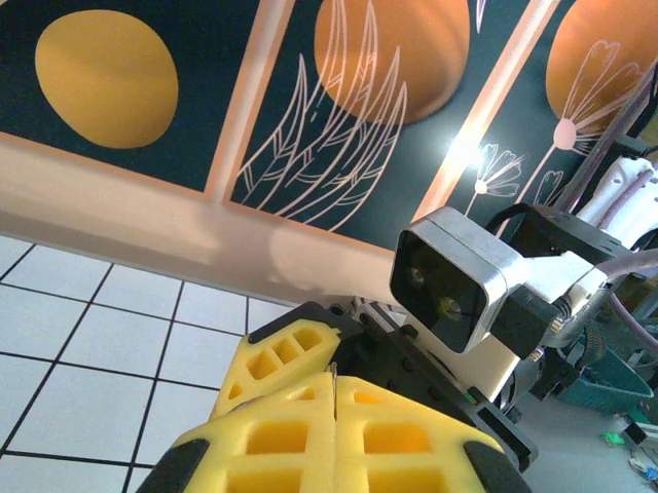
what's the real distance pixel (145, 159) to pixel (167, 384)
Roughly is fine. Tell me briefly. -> Best guess: 0.34 m.
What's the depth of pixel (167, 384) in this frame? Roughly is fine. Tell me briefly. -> 0.45 m.
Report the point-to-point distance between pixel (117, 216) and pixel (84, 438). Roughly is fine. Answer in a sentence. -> My estimate is 0.37 m.
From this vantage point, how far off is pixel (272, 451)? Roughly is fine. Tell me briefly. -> 0.07 m or so.
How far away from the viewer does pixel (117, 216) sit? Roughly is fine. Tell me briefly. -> Roughly 0.64 m from the viewpoint.
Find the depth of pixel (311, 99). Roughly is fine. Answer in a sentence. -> That's 0.60 m.
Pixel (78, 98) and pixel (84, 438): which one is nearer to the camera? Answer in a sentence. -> That's pixel (84, 438).
